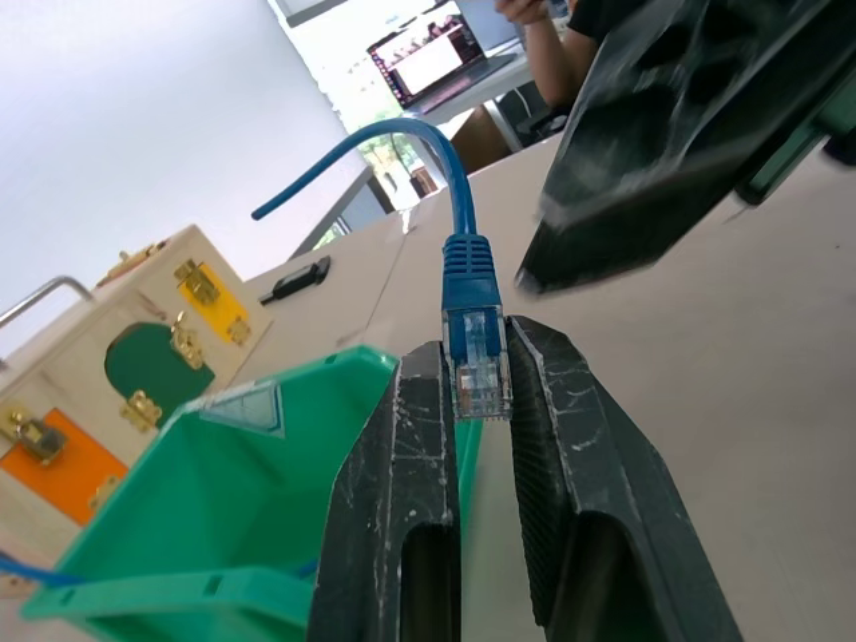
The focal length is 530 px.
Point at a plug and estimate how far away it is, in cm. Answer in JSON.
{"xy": [474, 324], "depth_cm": 9.5}
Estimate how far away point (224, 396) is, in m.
0.281
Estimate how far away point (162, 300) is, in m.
0.517
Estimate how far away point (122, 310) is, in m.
0.482
